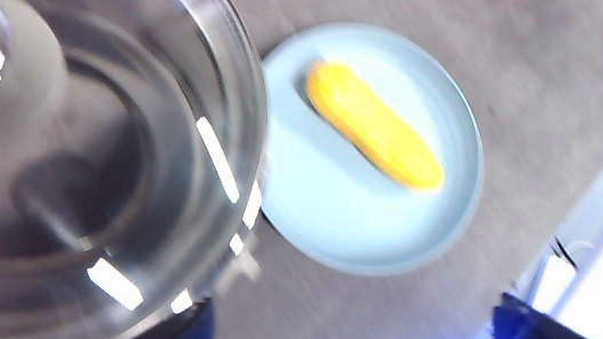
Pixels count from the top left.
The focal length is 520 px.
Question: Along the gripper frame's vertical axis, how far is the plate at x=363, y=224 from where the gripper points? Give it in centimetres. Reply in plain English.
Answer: The TCP, moving up or down in the gripper's own frame to center on the plate at x=363, y=224, needs to go 8.2 centimetres down.

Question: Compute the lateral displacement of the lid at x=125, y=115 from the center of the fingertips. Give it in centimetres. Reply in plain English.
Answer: Lining my fingers up with the lid at x=125, y=115 takes a sideways move of 15.1 centimetres left.

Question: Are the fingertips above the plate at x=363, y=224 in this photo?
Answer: No.

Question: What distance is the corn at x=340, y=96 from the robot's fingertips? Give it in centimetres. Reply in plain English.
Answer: From the end effector fingertips to the corn at x=340, y=96 it is 28.0 centimetres.

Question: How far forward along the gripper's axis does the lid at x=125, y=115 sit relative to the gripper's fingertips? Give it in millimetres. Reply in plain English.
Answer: Measured along the approach axis, the fingertips are short of the lid at x=125, y=115 by 227 millimetres.

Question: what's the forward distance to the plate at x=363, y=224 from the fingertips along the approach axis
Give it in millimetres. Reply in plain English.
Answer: In the gripper's forward direction, the gap from the tips to the plate at x=363, y=224 measures 260 millimetres.

